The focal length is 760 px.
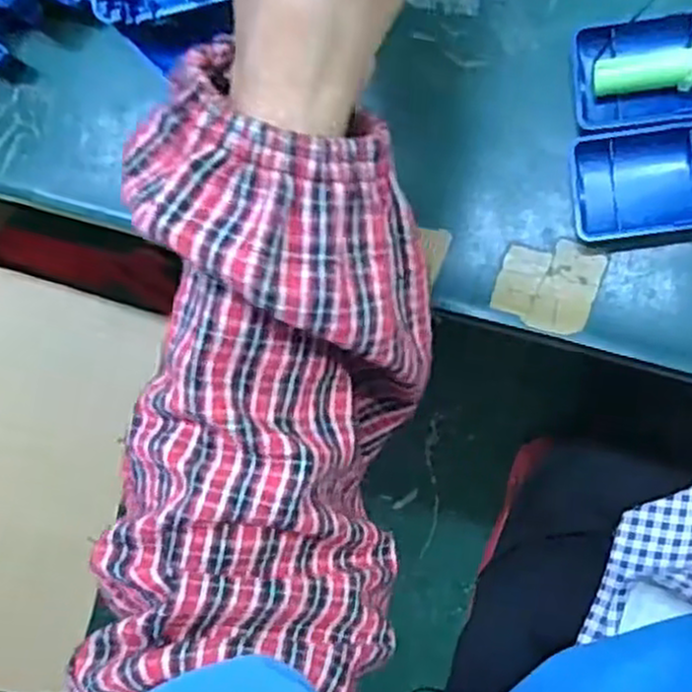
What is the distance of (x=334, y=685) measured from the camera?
259 mm

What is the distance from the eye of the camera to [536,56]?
34.1 cm

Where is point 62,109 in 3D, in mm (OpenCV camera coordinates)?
(-125, -106, 403)

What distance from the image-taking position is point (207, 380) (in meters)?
0.267

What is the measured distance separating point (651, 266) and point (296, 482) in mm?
178

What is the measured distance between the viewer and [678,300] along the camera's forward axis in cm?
32.0

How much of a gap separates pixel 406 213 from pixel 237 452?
103 millimetres

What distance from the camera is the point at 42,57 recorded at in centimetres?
40.2

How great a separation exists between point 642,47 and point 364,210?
16.0 centimetres

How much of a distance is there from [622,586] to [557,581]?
0.148 ft

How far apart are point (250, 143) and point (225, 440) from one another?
3.95 inches

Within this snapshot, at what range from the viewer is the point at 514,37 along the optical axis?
34.5 cm

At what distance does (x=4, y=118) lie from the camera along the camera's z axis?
0.409 meters

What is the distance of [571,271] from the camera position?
330 millimetres

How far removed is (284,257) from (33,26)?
229 mm

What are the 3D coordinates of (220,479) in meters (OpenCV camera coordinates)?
(-0.041, 0.048, 0.275)

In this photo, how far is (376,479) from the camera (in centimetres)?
105.4

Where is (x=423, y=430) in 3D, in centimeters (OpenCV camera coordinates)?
(11.2, 12.0, 105.4)
